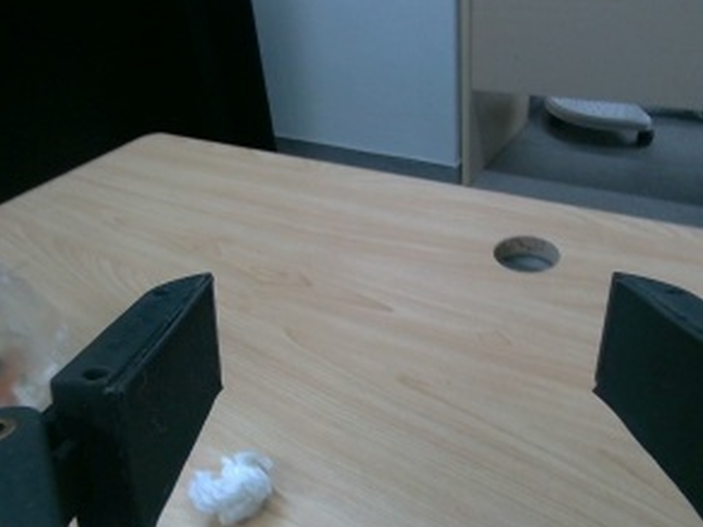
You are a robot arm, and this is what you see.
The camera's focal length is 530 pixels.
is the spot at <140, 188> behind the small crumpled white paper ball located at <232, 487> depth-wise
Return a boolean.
True
